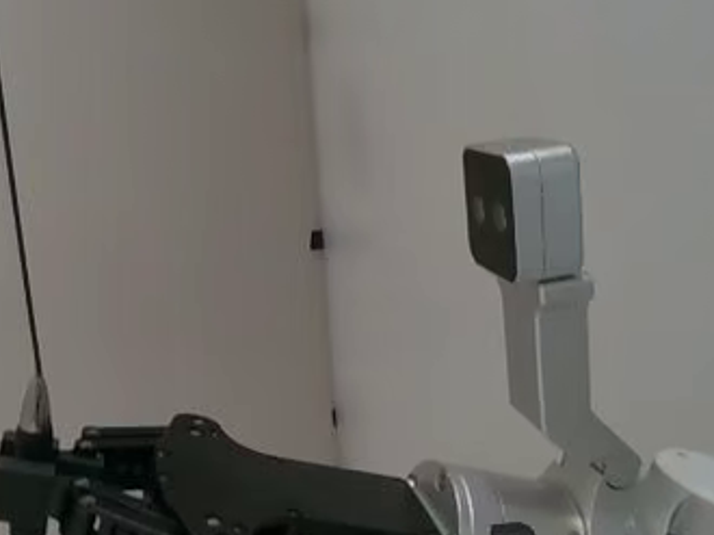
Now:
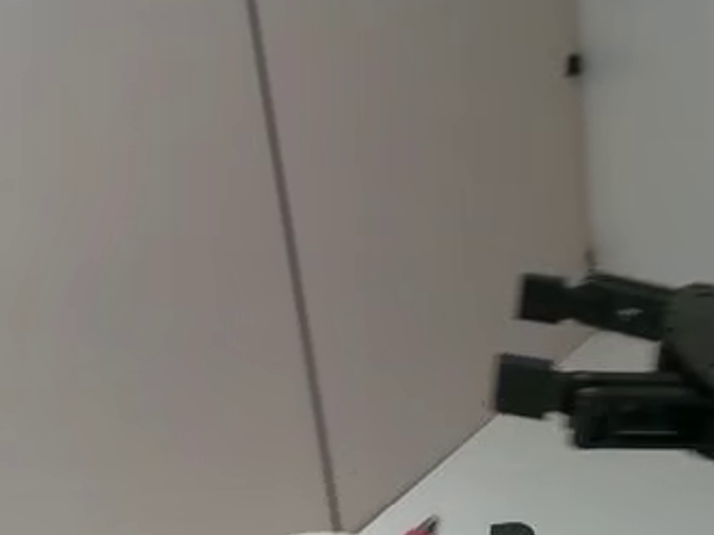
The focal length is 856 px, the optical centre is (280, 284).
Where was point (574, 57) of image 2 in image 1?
[317, 233]
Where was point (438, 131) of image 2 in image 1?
[193, 305]
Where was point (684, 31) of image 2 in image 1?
[408, 216]
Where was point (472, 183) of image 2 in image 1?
[225, 352]
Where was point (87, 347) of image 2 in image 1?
out of view
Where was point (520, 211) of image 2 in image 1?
[270, 376]
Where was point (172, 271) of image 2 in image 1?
out of view
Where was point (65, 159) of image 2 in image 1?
out of view
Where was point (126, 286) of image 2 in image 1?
out of view
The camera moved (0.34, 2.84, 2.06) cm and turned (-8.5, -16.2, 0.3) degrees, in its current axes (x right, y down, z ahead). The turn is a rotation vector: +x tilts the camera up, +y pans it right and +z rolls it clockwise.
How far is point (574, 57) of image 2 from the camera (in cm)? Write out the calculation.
In image 1: (317, 233)
Lens distortion: small
Corrected for the turn = (317, 233) rotated by (8.5, 16.2, -0.3) degrees = (573, 95)
Parallax in y = 95 - 57 = 38 px
Pixels from centre = 95 - 284 = -189 px
Depth = (focal length * move down - pixels from centre * move ahead) / parallax = (856 * 2.84 - (-189) * 2.06) / 38 = (2431.04 - (-389.34)) / 38 = 2820.38 / 38 = 74.2 cm
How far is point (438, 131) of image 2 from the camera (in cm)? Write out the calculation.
In image 1: (193, 305)
Lens distortion: small
Corrected for the turn = (193, 305) rotated by (8.5, 16.2, -0.3) degrees = (438, 176)
Parallax in y = 176 - 131 = 45 px
Pixels from centre = 176 - 284 = -108 px
Depth = (focal length * move down - pixels from centre * move ahead) / parallax = (856 * 2.84 - (-108) * 2.06) / 45 = (2431.04 - (-222.48)) / 45 = 2653.52 / 45 = 59.0 cm
